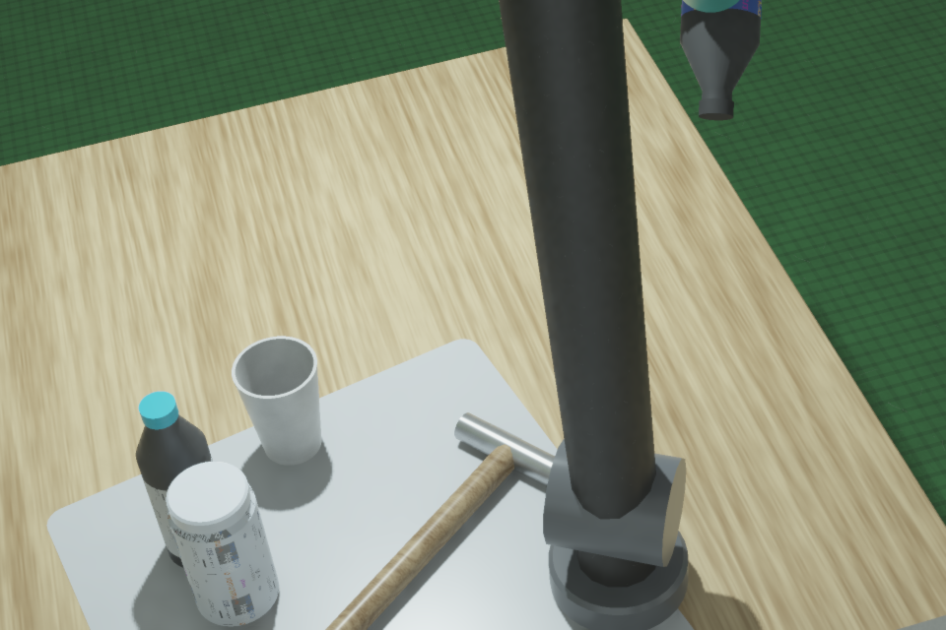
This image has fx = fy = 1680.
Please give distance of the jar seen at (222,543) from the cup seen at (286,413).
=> 0.6 feet.
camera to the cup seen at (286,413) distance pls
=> 4.8 feet.
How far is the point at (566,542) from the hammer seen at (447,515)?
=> 0.5 feet.
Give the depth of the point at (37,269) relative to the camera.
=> 5.8 feet.
